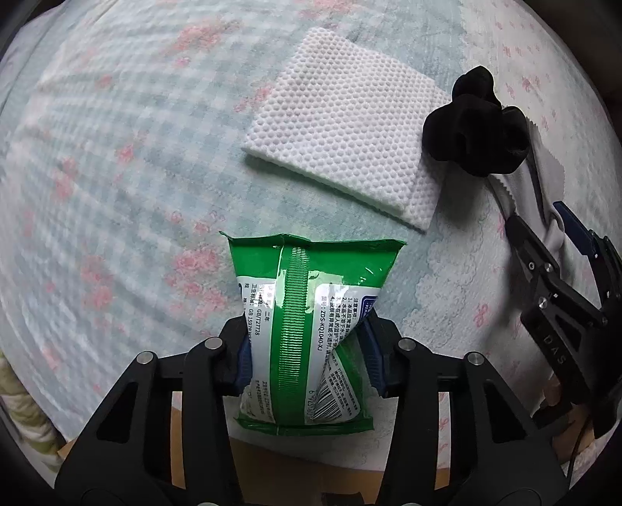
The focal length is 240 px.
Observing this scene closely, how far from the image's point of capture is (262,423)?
90mm

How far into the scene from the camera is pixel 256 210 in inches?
4.52

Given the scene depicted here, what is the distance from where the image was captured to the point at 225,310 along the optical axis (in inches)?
4.55

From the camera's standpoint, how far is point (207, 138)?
114 mm

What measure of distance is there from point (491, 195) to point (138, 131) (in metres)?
0.225

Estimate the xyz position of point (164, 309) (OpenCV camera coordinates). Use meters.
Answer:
(-0.084, 0.040, 0.115)

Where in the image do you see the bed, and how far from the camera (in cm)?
[116,175], 11.3 cm

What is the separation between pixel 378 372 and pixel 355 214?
7.3 centimetres

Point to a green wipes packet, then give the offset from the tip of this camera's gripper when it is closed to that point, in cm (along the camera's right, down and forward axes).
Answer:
(307,322), offset (-0.1, -0.5, -4.9)

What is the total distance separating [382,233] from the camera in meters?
0.116

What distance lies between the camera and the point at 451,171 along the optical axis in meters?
0.116

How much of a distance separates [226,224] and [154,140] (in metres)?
0.074

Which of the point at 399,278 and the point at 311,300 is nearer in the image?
the point at 311,300

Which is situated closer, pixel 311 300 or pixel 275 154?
pixel 311 300

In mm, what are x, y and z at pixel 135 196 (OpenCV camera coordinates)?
(-104, -26, 113)

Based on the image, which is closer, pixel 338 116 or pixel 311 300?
pixel 311 300

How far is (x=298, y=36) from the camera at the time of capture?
4.42 inches

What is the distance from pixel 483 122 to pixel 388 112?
5.3 cm

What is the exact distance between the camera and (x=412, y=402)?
0.166ft
